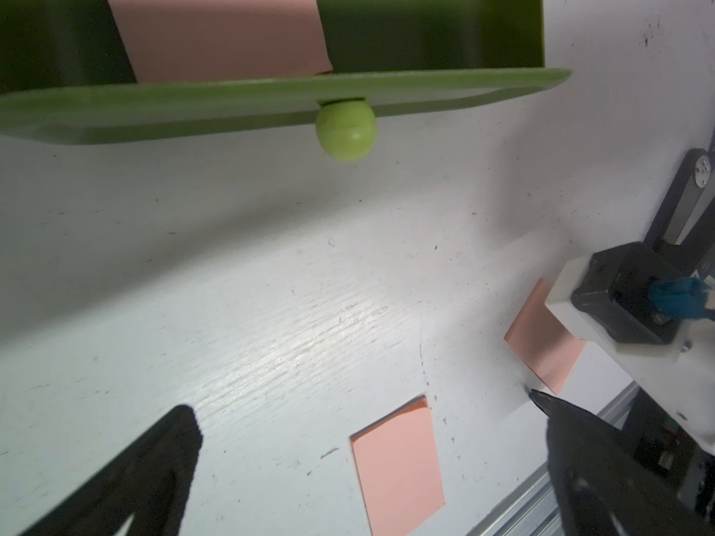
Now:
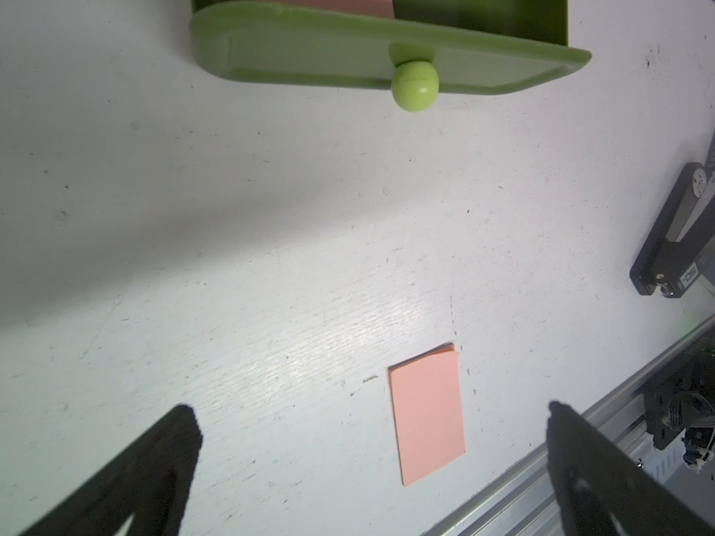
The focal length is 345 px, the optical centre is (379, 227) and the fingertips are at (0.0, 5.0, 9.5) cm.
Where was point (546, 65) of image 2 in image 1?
[515, 88]
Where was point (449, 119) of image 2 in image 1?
[404, 143]
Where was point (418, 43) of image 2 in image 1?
[338, 94]
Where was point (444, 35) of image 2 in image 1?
[372, 81]
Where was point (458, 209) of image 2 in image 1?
[423, 246]
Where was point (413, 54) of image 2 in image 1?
[338, 97]
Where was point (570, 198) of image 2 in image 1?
[557, 211]
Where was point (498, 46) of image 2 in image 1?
[448, 81]
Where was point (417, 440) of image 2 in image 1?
[389, 506]
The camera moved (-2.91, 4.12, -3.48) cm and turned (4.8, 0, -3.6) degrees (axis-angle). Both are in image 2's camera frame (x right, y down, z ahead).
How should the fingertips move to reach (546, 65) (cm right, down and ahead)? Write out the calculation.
Match in image 1: (515, 88)
Lens distortion: small
Without the rotation = (515, 88) rotated by (-4.8, 0, 3.6) degrees = (518, 129)
Shift in y = 129 - 65 = 64 px
Pixels from centre = 129 - 227 = -98 px
Depth = (focal length * move down - pixels from centre * move ahead) / shift = (345 * 4.12 - (-98) * (-3.48)) / 64 = (1421.4 - 341.04) / 64 = 1080.36 / 64 = 16.9 cm
Right of the camera: about 8.2 cm
Down from the camera: about -7.4 cm
From the fingertips = (right, down, depth) - fingertips = (8.2, -7.4, 16.9) - (0.0, 5.0, 9.5) = (8.2, -12.4, 7.4) cm
Between the fingers? no
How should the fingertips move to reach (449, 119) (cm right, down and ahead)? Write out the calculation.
Match in image 1: (404, 143)
Lens distortion: small
Without the rotation = (404, 143) rotated by (-4.8, 0, 3.6) degrees = (408, 175)
Shift in y = 175 - 119 = 56 px
Pixels from centre = 175 - 227 = -52 px
Depth = (focal length * move down - pixels from centre * move ahead) / shift = (345 * 4.12 - (-52) * (-3.48)) / 56 = (1421.4 - 180.96) / 56 = 1240.44 / 56 = 22.2 cm
Right of the camera: about 4.5 cm
Down from the camera: about -6.5 cm
From the fingertips = (right, down, depth) - fingertips = (4.5, -6.5, 22.2) - (0.0, 5.0, 9.5) = (4.5, -11.5, 12.7) cm
Between the fingers? no
